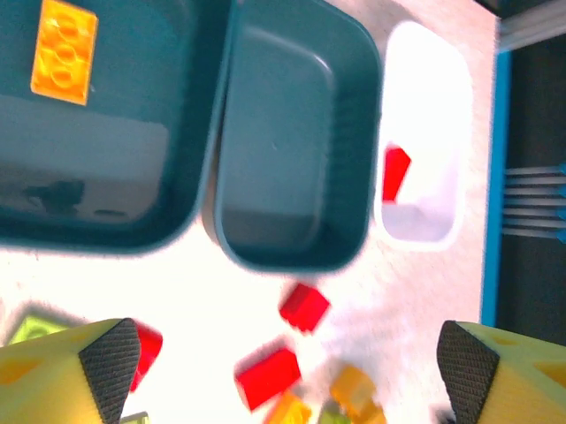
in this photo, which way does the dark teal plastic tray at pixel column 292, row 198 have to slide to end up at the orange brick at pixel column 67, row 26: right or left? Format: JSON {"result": "left"}
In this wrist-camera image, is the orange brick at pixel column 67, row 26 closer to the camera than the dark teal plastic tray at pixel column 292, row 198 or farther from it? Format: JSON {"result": "closer"}
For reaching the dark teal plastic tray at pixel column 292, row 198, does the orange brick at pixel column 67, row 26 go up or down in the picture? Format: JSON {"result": "down"}
